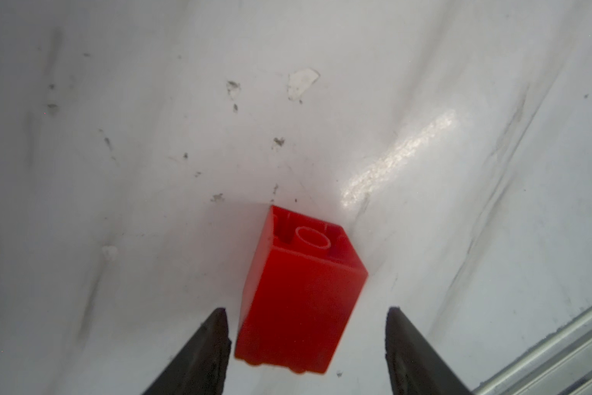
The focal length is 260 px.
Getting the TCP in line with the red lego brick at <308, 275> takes 0.0 cm left and 3.3 cm up.
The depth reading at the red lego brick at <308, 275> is 7.2 cm.
